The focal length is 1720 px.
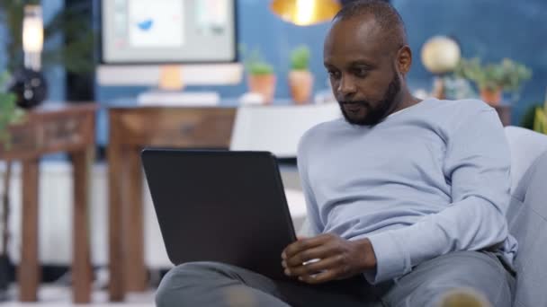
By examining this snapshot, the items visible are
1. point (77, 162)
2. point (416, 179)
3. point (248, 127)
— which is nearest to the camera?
point (416, 179)

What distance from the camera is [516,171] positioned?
3133 millimetres

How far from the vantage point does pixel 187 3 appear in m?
7.00

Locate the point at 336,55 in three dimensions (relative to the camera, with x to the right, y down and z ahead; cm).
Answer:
(10, -16, 281)

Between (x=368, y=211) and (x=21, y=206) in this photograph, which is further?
(x=21, y=206)

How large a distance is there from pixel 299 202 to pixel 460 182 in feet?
8.16

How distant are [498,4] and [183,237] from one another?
4.65 metres

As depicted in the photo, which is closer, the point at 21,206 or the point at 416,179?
the point at 416,179

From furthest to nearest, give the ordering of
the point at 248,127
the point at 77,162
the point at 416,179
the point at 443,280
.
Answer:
the point at 77,162 > the point at 248,127 > the point at 416,179 > the point at 443,280

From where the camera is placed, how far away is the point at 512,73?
6.75 meters

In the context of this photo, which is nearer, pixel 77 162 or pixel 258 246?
pixel 258 246

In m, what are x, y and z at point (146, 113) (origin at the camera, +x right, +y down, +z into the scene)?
(-0.49, -0.15, 6.65)

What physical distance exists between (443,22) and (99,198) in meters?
1.62

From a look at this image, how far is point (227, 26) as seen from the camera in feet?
23.0

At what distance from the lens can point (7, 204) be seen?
254 inches

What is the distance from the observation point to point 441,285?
7.62 feet

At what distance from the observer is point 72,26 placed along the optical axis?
7153 mm

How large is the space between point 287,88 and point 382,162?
4.65m

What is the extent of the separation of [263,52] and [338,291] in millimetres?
4849

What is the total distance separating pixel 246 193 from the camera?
2.48 meters

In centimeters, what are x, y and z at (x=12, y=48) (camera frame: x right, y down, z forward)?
(-103, -41, 681)

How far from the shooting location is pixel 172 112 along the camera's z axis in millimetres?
6628

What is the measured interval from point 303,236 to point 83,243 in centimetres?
352
